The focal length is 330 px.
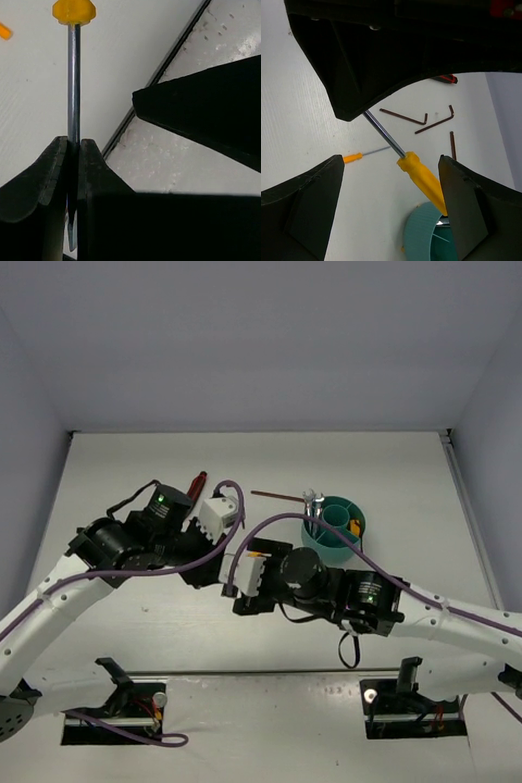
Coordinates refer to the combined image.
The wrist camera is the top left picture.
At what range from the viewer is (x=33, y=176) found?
9.6cm

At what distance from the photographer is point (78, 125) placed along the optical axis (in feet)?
0.43

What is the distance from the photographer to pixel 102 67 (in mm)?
380

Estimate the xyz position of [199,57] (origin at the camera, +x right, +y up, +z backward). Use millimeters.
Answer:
(86, 92, -423)

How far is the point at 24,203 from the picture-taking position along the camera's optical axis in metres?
0.08

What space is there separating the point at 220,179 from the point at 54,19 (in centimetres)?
30.0

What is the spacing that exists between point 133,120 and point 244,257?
0.37 metres

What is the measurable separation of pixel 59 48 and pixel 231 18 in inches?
8.84

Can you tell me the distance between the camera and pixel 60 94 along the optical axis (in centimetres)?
36.7

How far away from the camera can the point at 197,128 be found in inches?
5.54

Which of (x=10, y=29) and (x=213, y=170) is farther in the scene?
(x=213, y=170)

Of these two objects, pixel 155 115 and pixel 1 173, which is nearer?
pixel 155 115

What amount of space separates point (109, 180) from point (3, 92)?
0.28 meters

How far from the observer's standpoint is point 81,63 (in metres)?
0.37

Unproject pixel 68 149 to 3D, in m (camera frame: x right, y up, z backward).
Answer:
(-0.025, -0.008, -0.130)

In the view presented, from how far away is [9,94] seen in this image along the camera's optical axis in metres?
0.35

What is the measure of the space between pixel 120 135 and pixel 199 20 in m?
0.17

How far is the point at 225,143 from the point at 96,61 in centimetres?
26.6

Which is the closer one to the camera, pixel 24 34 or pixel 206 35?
pixel 24 34

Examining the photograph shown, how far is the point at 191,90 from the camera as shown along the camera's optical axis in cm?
15.1

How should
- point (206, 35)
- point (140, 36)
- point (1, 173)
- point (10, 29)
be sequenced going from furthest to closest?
1. point (206, 35)
2. point (140, 36)
3. point (1, 173)
4. point (10, 29)

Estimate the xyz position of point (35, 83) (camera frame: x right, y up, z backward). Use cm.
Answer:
(-10.6, 5.2, -35.4)

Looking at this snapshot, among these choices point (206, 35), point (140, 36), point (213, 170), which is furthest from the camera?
point (213, 170)
